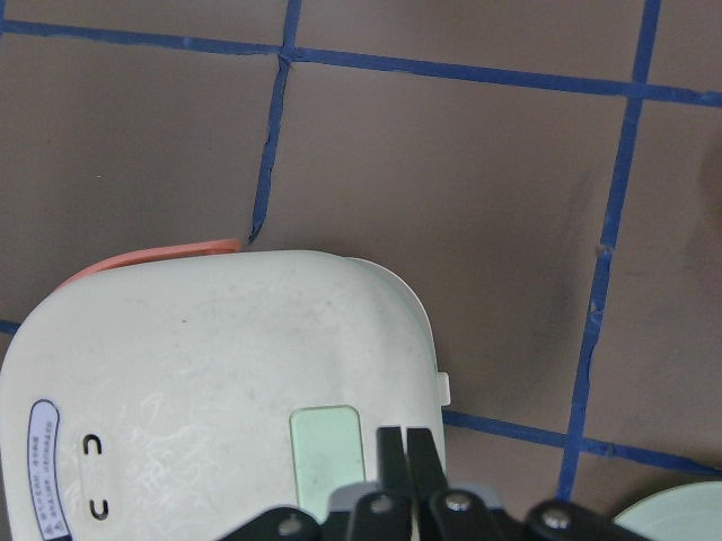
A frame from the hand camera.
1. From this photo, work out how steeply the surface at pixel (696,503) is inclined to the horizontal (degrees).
around 24°
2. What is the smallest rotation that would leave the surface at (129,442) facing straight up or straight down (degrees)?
around 1°
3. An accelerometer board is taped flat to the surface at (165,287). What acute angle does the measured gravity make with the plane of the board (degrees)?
around 58°
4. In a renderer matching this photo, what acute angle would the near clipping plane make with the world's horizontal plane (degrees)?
around 10°
